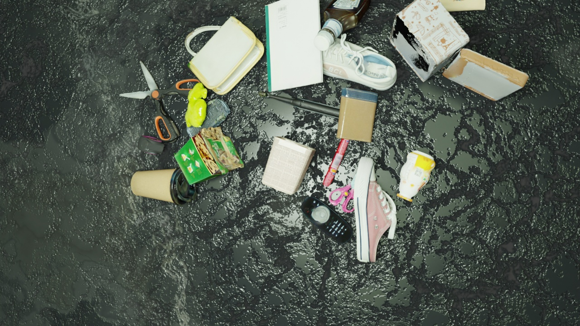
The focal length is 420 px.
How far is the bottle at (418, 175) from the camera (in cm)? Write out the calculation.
Edge pixels: (424, 153), (403, 199)
True size parallel to the image plane ~ 11.2 cm
Apparent size = sqrt((424 - 403)**2 + (199 - 153)**2) = 51 px
Distance from the camera = focal length * true size / apparent size = 420 * 11.2 / 51 = 92.2 cm
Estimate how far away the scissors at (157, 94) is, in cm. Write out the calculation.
Edge pixels: (188, 78), (166, 142)
True size parallel to the image plane ~ 16.7 cm
Apparent size = sqrt((188 - 166)**2 + (142 - 78)**2) = 68 px
Distance from the camera = focal length * true size / apparent size = 420 * 16.7 / 68 = 103.1 cm
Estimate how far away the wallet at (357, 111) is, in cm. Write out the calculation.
Edge pixels: (360, 90), (353, 140)
True size parallel to the image plane ~ 11.4 cm
Apparent size = sqrt((360 - 353)**2 + (140 - 90)**2) = 50 px
Distance from the camera = focal length * true size / apparent size = 420 * 11.4 / 50 = 95.8 cm
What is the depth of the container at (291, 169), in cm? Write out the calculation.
Edge pixels: (294, 141), (276, 190)
True size parallel to the image plane ~ 12.0 cm
Apparent size = sqrt((294 - 276)**2 + (190 - 141)**2) = 52 px
Distance from the camera = focal length * true size / apparent size = 420 * 12.0 / 52 = 96.9 cm
